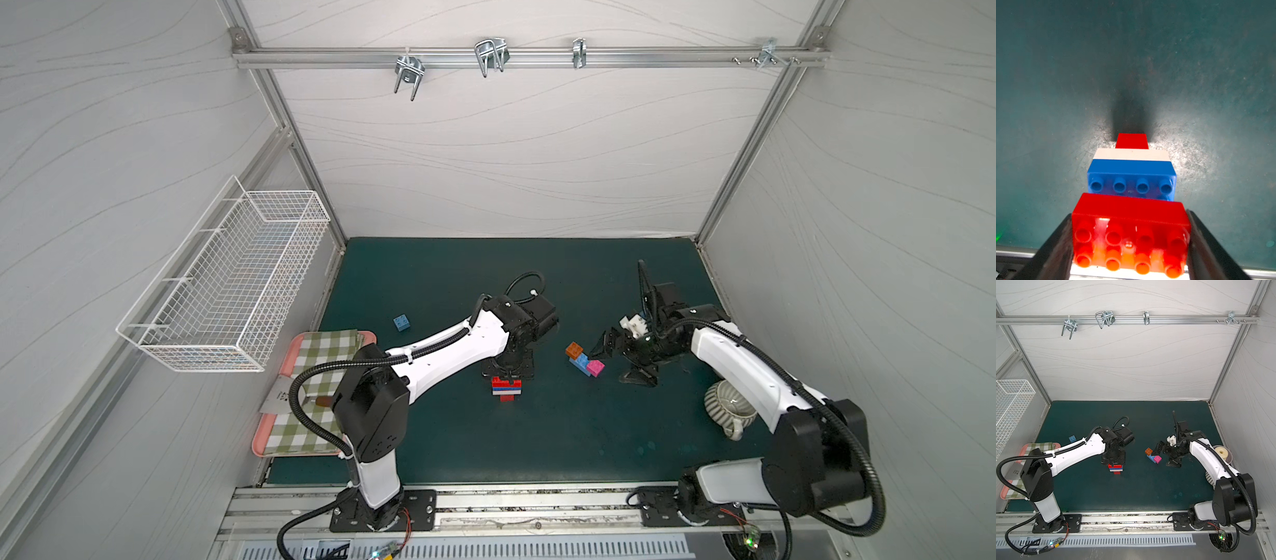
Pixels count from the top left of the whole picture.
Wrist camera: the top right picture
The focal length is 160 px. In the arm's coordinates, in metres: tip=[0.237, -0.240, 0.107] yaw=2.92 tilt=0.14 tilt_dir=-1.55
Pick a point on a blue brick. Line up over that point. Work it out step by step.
Blue brick: pixel (1131, 179)
Spot straight below the gripper: (1128, 225)
Error right in the image ≈ 0.001 m
Error up in the image ≈ 0.018 m
Image right, in the arm's axes = (cos(yaw), sin(yaw)) = (cos(2.92), sin(2.92)) = (-0.976, 0.220)
Image up, in the arm's axes = (-sin(yaw), cos(yaw)) = (-0.220, -0.976)
Move = error right × image right + error up × image up = 0.001 × (-0.976, 0.220) + 0.018 × (-0.220, -0.976) = (-0.005, -0.017) m
Target = tip + move = (0.237, -0.240) + (-0.005, -0.017) = (0.232, -0.257) m
Length of the move = √((-0.005)² + (-0.017)²) = 0.018 m
Lined up before moving (within 0.02 m)? 0.018 < 0.02, so yes
